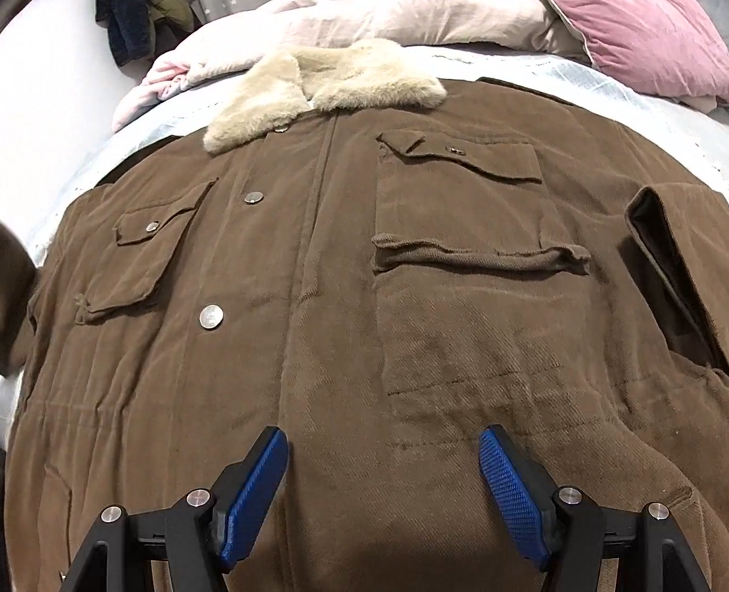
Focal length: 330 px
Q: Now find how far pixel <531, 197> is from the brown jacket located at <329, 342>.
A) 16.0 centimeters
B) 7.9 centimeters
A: A
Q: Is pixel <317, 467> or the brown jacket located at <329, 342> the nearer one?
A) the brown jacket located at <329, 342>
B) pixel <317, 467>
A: B
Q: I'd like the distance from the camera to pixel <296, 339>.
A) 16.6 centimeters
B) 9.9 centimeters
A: A
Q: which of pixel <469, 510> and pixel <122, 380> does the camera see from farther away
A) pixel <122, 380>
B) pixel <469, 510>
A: A
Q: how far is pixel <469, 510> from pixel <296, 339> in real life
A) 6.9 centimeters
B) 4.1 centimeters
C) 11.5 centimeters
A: C
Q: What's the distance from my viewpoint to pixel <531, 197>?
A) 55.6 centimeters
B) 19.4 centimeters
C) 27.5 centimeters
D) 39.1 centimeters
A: B
